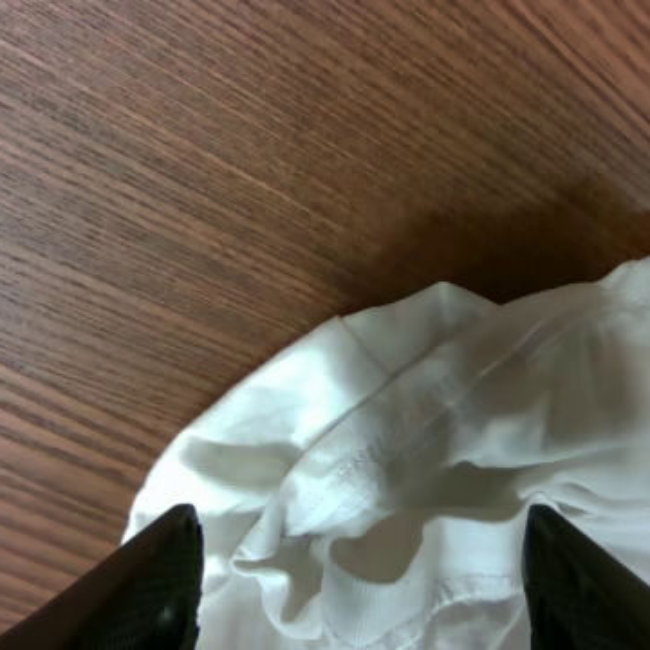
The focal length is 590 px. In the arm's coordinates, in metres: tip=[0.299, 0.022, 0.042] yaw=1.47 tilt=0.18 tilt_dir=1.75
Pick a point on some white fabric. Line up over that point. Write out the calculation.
White fabric: at (605, 398)
Where the gripper would land: (330, 396)
Offset right in the image ~ 0.060 m
Offset up in the image ~ 0.002 m
Image right, in the arm's axes = (cos(yaw), sin(yaw)) = (cos(1.47), sin(1.47)) = (0.101, 0.995)
Image up, in the arm's axes = (-sin(yaw), cos(yaw)) = (-0.995, 0.101)
Move = offset right * image right + offset up * image up = 0.060 * (0.101, 0.995) + 0.002 * (-0.995, 0.101) = (0.004, 0.060) m
New position = tip + move = (0.299, 0.022) + (0.004, 0.060) = (0.303, 0.082) m
Length of the move = sqrt(0.004**2 + 0.060**2) = 0.060 m
Lined up to begin with (within 0.02 m)? 0.060 >= 0.02, so no
